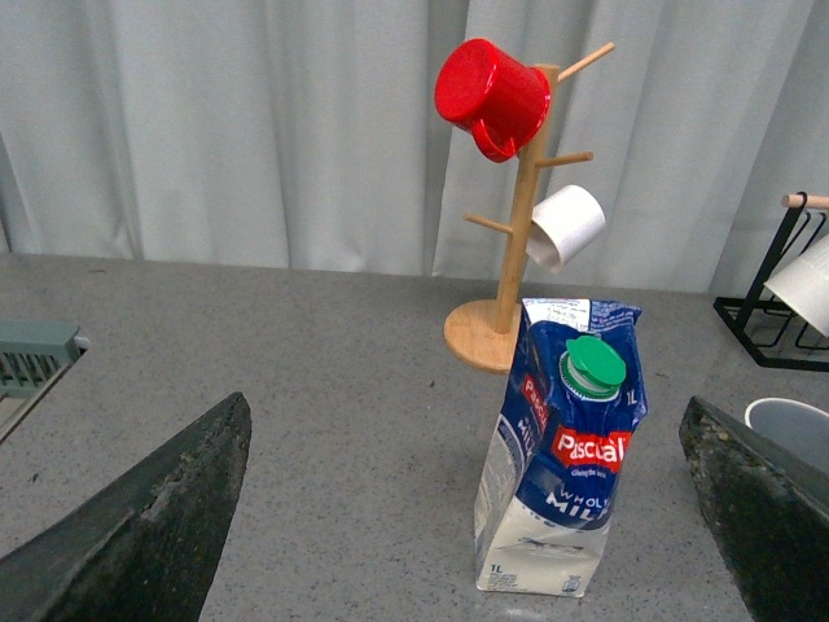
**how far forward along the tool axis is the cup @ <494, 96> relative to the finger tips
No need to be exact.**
Around 0.34 m.

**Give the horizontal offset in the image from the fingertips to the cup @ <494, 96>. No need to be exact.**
0.05 m right.

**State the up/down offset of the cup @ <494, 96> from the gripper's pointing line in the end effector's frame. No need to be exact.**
0.02 m up.

